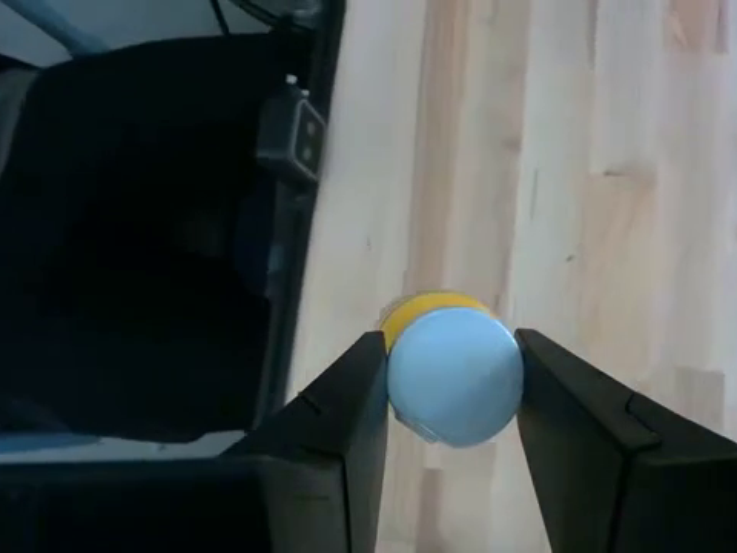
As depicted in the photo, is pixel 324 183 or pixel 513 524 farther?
pixel 324 183

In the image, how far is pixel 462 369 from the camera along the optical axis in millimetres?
96

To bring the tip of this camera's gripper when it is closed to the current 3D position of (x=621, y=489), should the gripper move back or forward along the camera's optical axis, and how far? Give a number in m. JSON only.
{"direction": "back", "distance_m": 0.044}

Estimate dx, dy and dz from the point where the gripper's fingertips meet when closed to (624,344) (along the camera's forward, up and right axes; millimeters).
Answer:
(195, -25, 140)

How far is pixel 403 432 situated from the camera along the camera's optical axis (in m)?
0.325

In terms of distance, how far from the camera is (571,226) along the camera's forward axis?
32.2cm

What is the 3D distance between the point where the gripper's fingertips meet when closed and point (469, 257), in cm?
23.3

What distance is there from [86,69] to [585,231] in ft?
2.025

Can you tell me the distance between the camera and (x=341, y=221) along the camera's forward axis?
0.359 m

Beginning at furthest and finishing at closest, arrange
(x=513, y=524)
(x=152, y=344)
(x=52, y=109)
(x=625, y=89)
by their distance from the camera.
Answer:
(x=52, y=109), (x=152, y=344), (x=625, y=89), (x=513, y=524)

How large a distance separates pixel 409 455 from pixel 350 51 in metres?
0.293

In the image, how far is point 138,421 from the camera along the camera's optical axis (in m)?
0.612

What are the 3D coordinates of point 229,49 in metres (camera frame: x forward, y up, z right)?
(0.617, 0.272, -0.166)

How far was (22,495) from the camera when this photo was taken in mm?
38

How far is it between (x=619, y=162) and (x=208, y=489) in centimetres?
34.9

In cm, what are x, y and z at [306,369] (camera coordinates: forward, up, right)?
(34.7, -6.3, -4.1)

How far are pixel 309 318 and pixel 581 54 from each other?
26.6 cm

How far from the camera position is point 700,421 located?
0.285 meters

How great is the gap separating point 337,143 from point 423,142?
0.063 meters

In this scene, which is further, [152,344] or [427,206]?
[152,344]

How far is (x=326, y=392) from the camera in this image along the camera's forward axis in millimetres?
78

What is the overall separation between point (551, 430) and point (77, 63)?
73.7 centimetres

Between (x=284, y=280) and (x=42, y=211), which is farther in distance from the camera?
(x=42, y=211)

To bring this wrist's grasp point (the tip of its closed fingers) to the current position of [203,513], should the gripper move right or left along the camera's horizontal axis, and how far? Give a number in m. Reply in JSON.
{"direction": "left", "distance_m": 0.033}

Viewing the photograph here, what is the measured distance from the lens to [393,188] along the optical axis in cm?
35.5

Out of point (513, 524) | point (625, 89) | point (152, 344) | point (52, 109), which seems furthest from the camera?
point (52, 109)

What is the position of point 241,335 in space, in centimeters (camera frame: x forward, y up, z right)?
(58.6, -6.7, -14.2)
